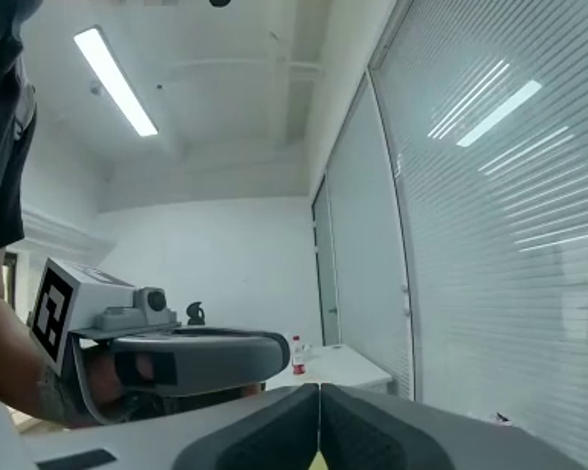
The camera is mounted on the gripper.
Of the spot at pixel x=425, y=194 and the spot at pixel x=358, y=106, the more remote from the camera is the spot at pixel x=358, y=106.
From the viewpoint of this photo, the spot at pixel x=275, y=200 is 10 feet away.
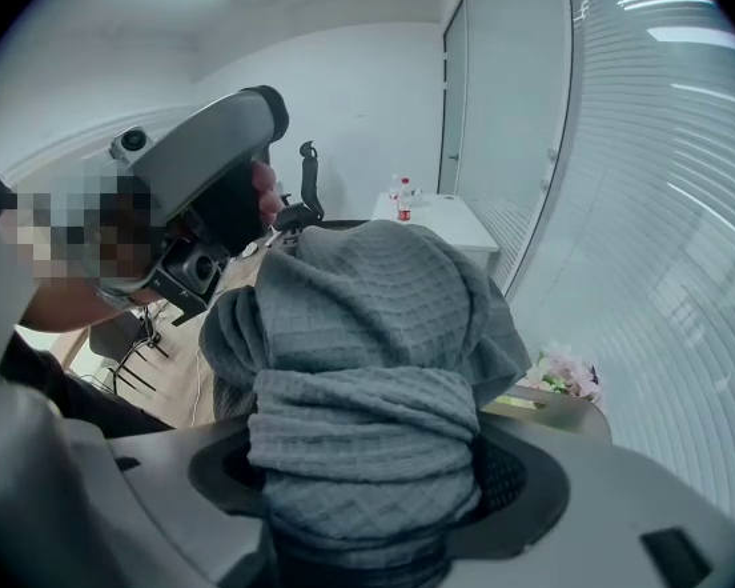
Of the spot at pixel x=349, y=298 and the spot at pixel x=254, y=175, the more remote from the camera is the spot at pixel x=254, y=175.
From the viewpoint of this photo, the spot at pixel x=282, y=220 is 7 feet away.
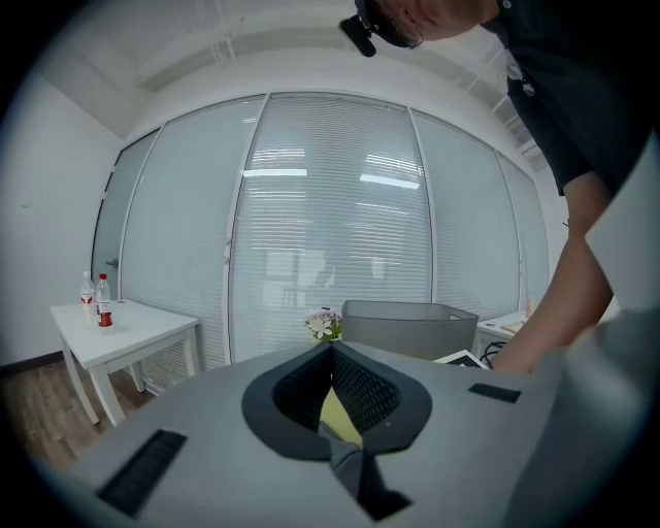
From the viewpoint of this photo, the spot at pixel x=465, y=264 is 3 feet away.
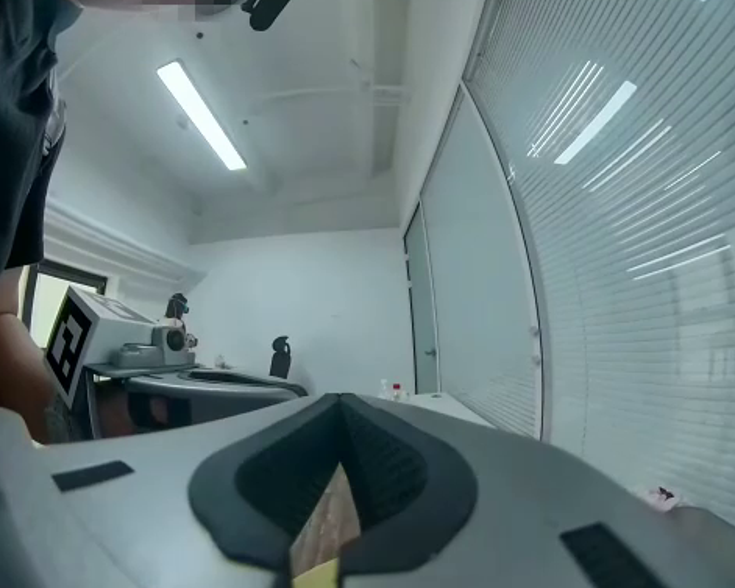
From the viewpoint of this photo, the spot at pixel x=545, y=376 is 2 feet away.
